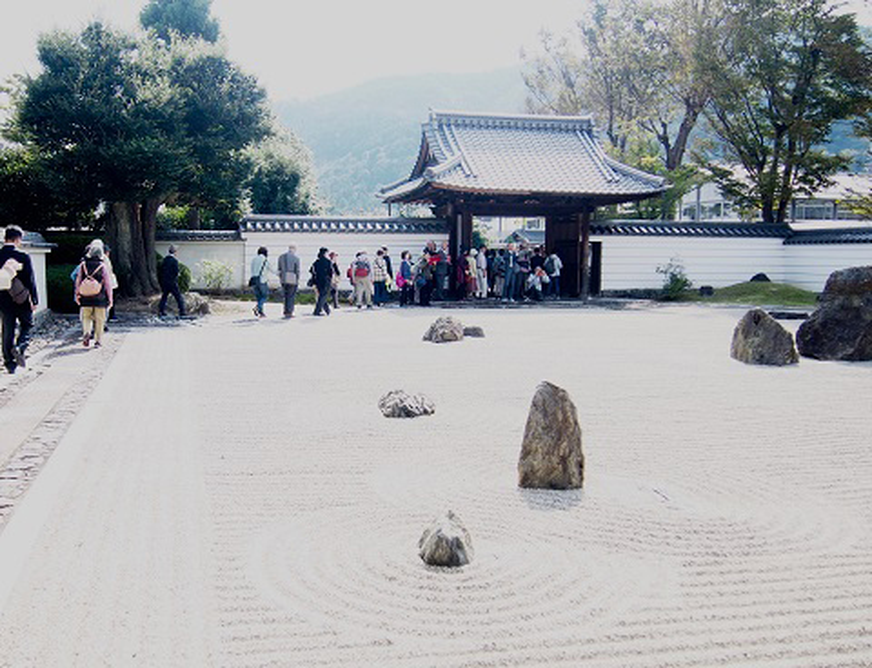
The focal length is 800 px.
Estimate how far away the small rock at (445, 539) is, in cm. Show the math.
Endpoints: (448, 510), (448, 567)
Real size ≈ 31.2 cm
Size in pixels = 567 − 510 = 57 px
Distance from the camera = focal length × real size / size in pixels = 800 × 31.2 / 57 = 437.9 cm
